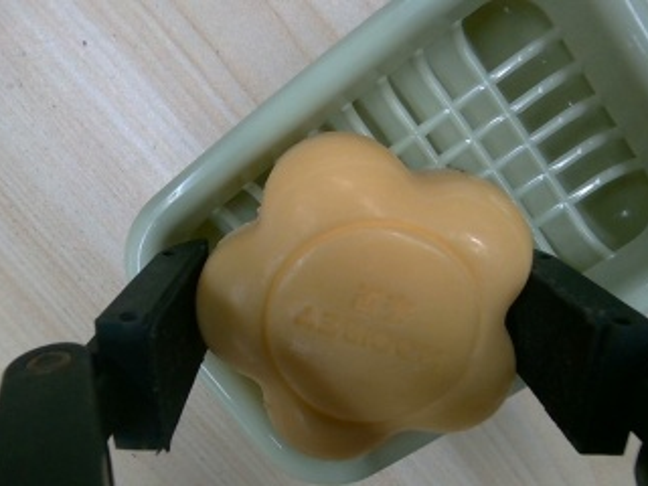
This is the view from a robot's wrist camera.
Q1. Can you estimate how far the orange soap at (367, 308) is from the surface at (549, 205)? No need to be exact.
A1. 7 cm

Q2. Which is the closer of the two, the orange soap at (367, 308) or the surface at (523, 391)?
A2. the orange soap at (367, 308)

Q3. How distant is the surface at (126, 365) from the surface at (428, 71)? No need to be exact.
A3. 9 cm

Q4. Which lies at the greater depth: the surface at (549, 205) or the surface at (126, 365)?
A4. the surface at (549, 205)

Q5. Are the camera and the surface at (126, 355) separated by more than 4 cm?
A5. yes

Q6. The surface at (94, 79) — depth? No need to be exact.
A6. 12 cm

Q7. I'm wondering how far the surface at (547, 345) is from the surface at (94, 79). No need to be exact.
A7. 13 cm

Q8. the camera and the surface at (428, 71) less than 20 cm apart?
A8. yes

